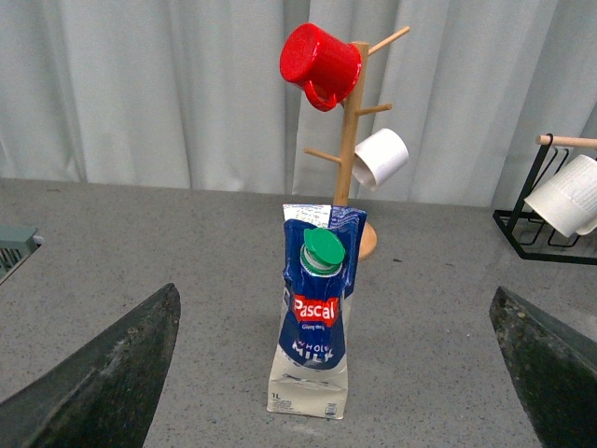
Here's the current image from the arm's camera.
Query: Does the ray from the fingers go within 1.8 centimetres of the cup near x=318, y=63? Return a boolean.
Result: false
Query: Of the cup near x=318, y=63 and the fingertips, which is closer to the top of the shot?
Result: the cup near x=318, y=63
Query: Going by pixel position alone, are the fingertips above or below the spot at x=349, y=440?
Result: above
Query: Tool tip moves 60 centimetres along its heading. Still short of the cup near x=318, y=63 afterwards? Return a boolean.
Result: false
